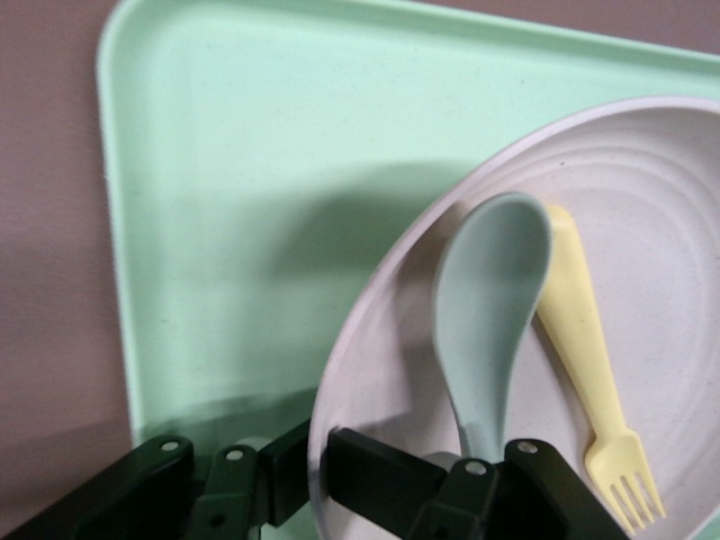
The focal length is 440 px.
Question: What depth does the camera see the tray located at x=249, y=169 at? Answer in millimetres. Just the number. It may not be in the frame, in which case answer n/a.
Answer: 141

Question: Check: the spot at x=299, y=397 nearer than 80mm to camera? True or false?
Answer: False

Question: Tell me the distance from the viewpoint to the spot at x=191, y=433. Answer in millimetres. Just the number.
Answer: 139

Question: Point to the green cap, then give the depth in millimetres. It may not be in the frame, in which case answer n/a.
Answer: n/a

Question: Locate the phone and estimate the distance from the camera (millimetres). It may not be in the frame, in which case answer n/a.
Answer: n/a

Question: Point to a fork. It may not be in the frame, in which case answer n/a.
Answer: x=579, y=326

Question: Can you see a plate? True or false?
Answer: True

